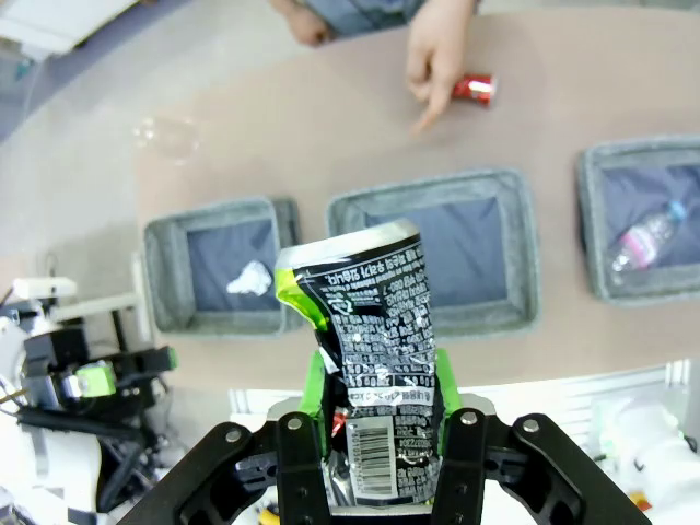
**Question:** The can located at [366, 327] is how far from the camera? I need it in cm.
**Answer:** I'd estimate 11.5 centimetres.

